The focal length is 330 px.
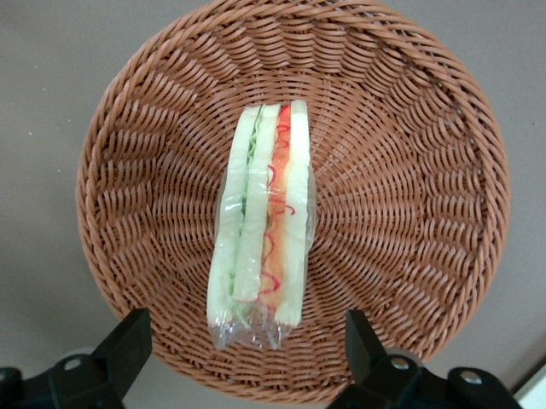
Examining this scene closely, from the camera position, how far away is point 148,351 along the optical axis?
14.7 centimetres

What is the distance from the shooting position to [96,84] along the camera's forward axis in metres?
0.261

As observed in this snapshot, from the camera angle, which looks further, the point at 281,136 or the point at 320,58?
the point at 320,58

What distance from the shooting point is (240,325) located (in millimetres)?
159

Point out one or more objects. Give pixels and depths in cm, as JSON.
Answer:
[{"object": "basket", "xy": [409, 169], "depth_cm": 25.5}, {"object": "sandwich", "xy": [264, 218], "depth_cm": 18.0}]

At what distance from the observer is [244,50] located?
22.1cm

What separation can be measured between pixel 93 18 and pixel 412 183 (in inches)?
10.85

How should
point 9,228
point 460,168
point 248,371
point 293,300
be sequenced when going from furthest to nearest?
point 9,228, point 248,371, point 460,168, point 293,300

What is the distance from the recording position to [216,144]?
9.97 inches

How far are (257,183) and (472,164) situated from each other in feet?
0.472

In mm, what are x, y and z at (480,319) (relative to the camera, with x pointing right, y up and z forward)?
(185, -99, 296)

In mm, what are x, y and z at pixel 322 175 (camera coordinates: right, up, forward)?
(36, 25, 252)

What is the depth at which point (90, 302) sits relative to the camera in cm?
30.7

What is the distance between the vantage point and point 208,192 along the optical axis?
262 millimetres

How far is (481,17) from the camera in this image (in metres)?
0.240

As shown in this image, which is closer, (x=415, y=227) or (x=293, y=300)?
(x=293, y=300)

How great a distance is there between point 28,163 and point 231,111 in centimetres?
18.2

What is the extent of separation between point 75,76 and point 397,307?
0.317 metres
